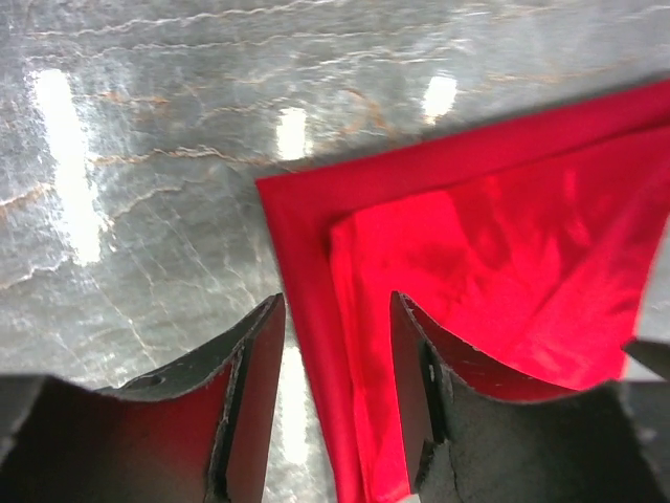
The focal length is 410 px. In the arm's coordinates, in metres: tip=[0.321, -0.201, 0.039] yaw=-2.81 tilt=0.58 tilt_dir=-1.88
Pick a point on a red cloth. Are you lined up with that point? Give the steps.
Red cloth: pixel (519, 227)
Spot straight below the gripper: (311, 270)
Offset right in the picture: about 0.109 m
Offset up in the picture: about 0.004 m
Picture right, in the arm's axes = (cos(yaw), sin(yaw)) = (cos(-2.81), sin(-2.81)) = (-0.946, -0.326)
Picture up, in the arm's axes = (-sin(yaw), cos(yaw)) = (0.326, -0.946)
Move = offset right * picture right + offset up * picture up = 0.109 * (-0.946, -0.326) + 0.004 * (0.326, -0.946) = (-0.102, -0.039) m
Goal = tip + move = (0.321, -0.201) + (-0.102, -0.039) = (0.219, -0.240) m
Length of the move = sqrt((-0.102)^2 + (-0.039)^2) = 0.109 m
Lined up (within 0.02 m)? 0.109 >= 0.02, so no
